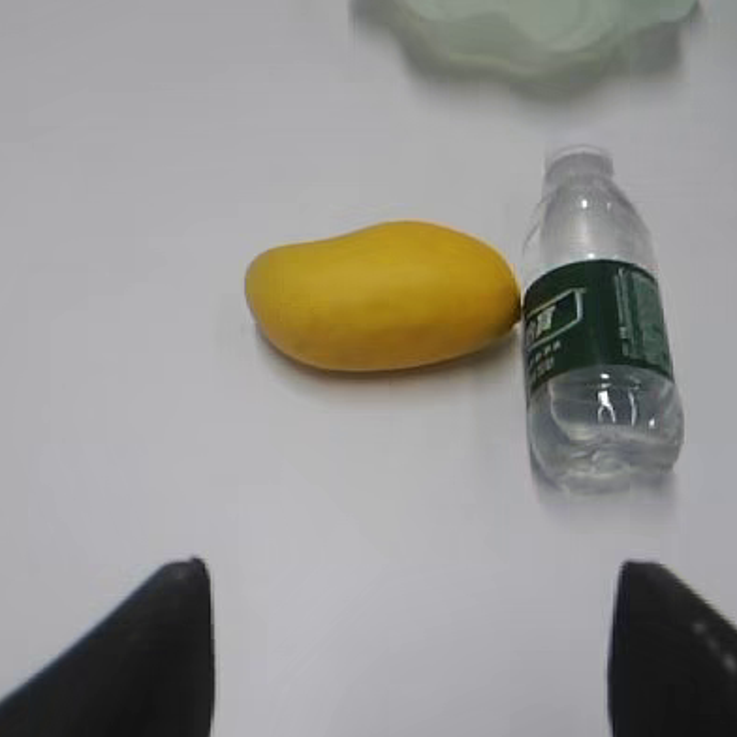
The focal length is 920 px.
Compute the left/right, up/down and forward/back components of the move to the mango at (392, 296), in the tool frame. left: 0.1 in; down: 1.1 in; forward: 10.6 in
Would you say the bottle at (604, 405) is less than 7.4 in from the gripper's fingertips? nope
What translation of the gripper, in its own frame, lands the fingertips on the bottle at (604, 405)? right: 3.1 in; down: 2.4 in; forward: 9.0 in
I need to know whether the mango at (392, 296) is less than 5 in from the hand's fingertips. nope
